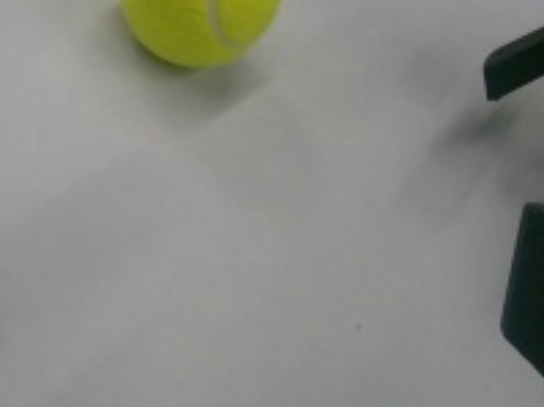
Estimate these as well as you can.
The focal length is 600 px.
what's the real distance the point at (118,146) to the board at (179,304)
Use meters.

about 0.067 meters

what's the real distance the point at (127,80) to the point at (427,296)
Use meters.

about 0.157 meters

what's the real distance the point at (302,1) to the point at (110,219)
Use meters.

about 0.184 meters

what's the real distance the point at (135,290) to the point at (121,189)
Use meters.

about 0.040 meters

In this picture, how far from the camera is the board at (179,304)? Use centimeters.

about 20.4 centimeters

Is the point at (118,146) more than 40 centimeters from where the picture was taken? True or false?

false

